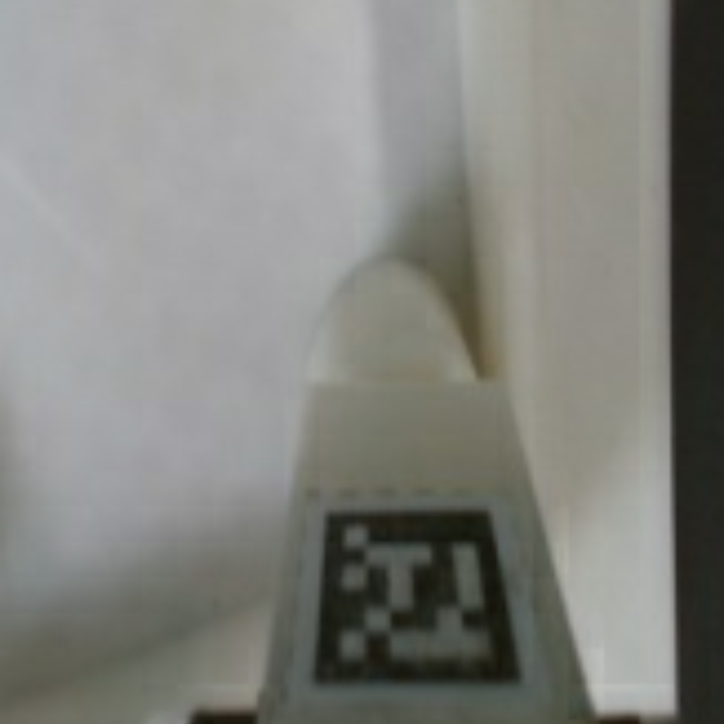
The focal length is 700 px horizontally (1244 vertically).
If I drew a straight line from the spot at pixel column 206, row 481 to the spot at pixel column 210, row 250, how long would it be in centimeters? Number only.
2.6
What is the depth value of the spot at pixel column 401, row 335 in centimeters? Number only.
11.5
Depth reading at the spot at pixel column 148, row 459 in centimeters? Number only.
12.8
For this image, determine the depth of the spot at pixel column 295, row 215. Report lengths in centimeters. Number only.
13.7
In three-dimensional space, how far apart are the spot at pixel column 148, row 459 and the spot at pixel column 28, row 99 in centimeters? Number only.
4.3
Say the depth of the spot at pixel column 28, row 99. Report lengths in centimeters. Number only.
12.9
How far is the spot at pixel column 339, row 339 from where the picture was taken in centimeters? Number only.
12.1
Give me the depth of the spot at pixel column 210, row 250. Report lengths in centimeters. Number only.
13.7
